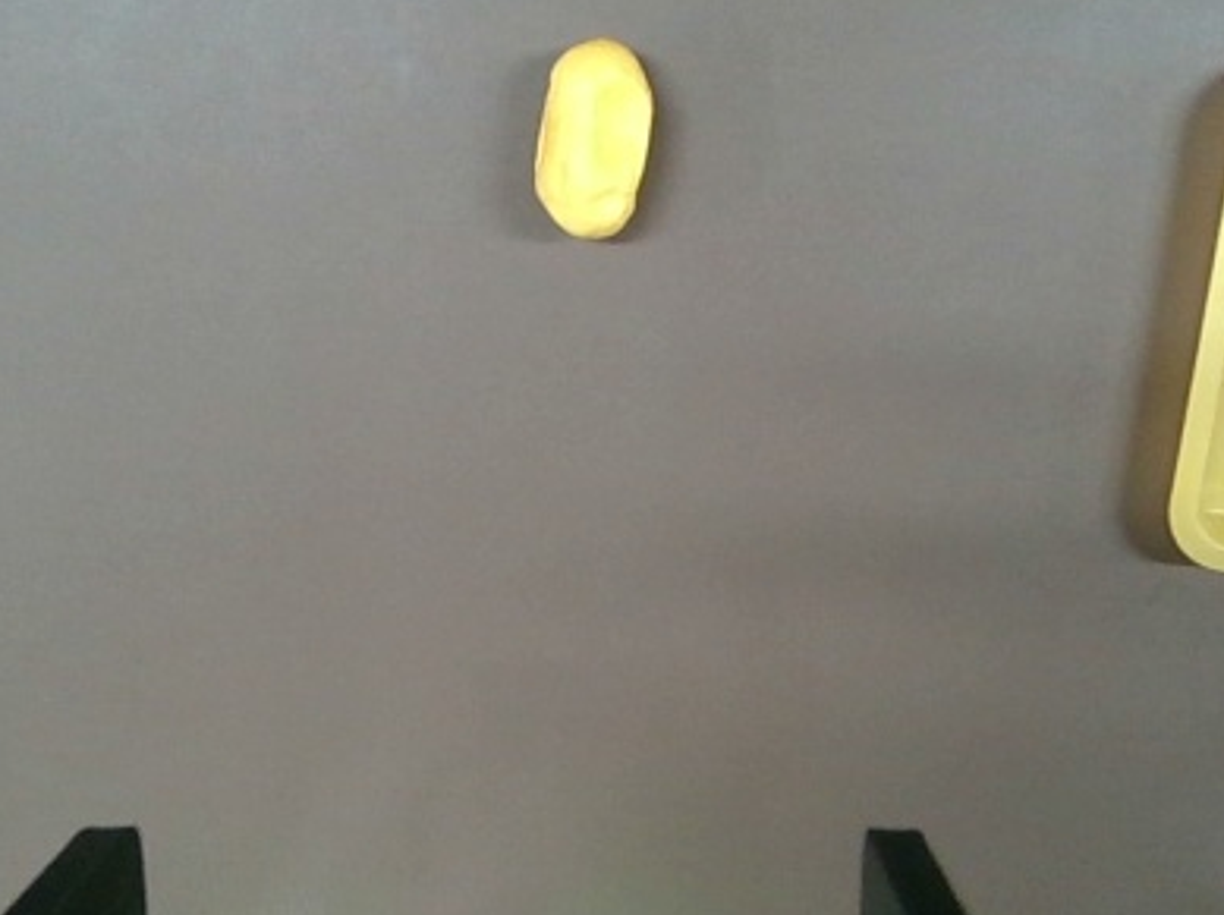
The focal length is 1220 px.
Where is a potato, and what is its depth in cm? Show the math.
Pixel: (596, 143)
Opposite edges: (579, 236), (612, 38)
Apparent size = √((612 − 579)² + (236 − 38)²) = 201 px
Physical size ≈ 9.2 cm
Depth = focal length × physical size / apparent size = 1220 × 9.2 / 201 = 55.8 cm
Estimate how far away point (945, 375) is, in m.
0.642
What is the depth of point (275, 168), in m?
0.628
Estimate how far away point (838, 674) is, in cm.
68.3
